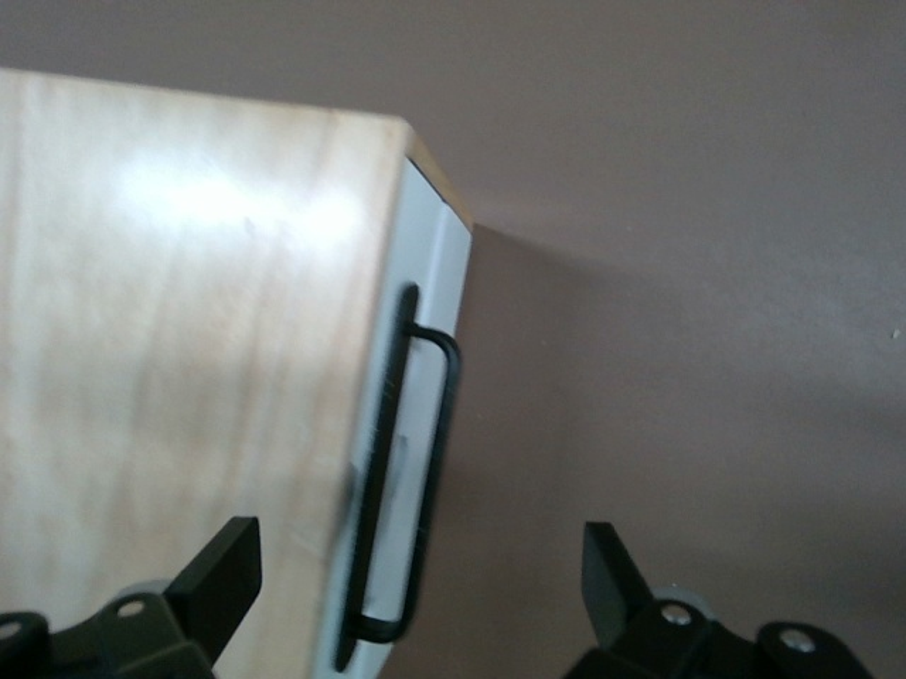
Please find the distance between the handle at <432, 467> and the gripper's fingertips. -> 11.1 centimetres.
